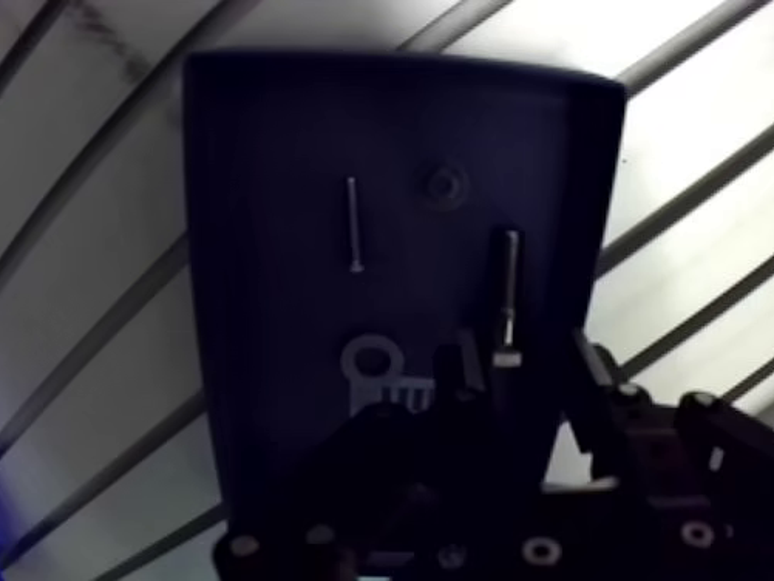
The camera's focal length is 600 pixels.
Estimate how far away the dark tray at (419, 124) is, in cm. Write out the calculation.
Real span: about 12.5 cm
Opposite edges: (193, 285), (590, 285)
Apparent span = 590 - 193 = 397 px
Depth = focal length * real span / apparent span = 600 * 12.5 / 397 = 18.9 cm
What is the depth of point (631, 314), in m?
0.222
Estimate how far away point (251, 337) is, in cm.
21.1
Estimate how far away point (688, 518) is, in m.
0.084
